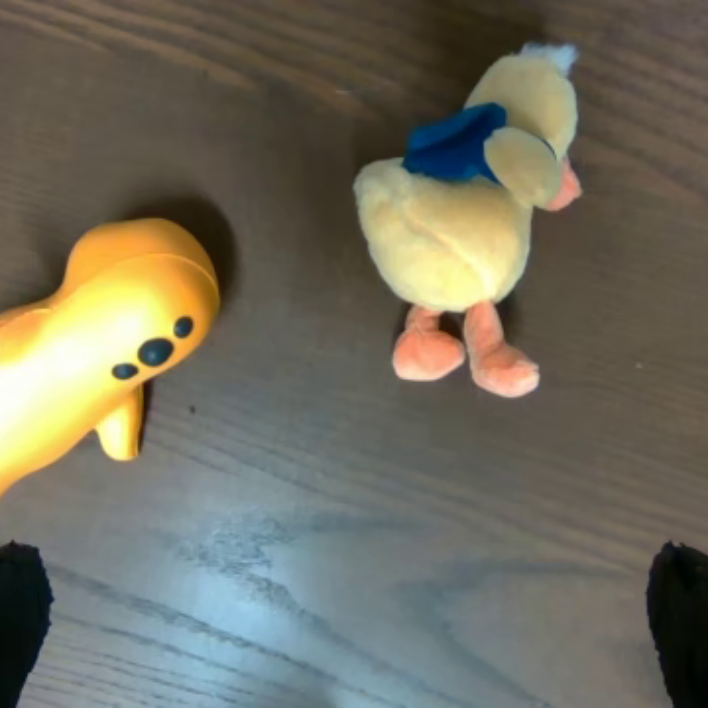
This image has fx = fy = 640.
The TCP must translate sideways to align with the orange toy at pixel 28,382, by 4.6 in to the left.
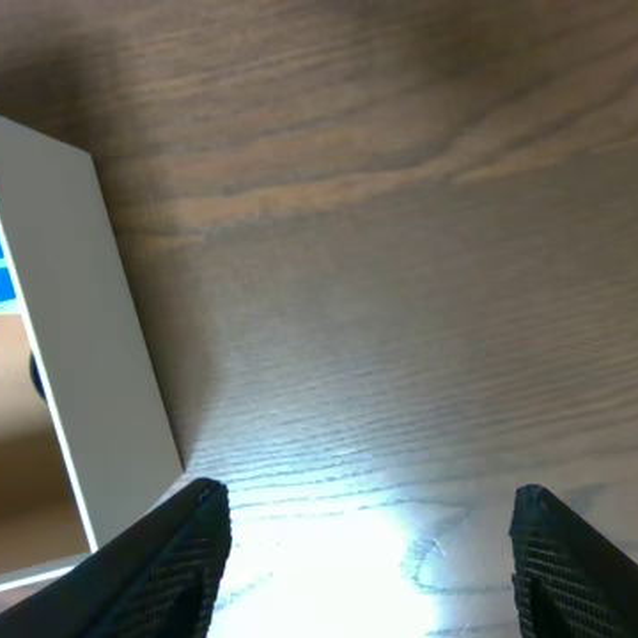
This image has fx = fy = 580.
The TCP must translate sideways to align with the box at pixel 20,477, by 7.7 in to the left.
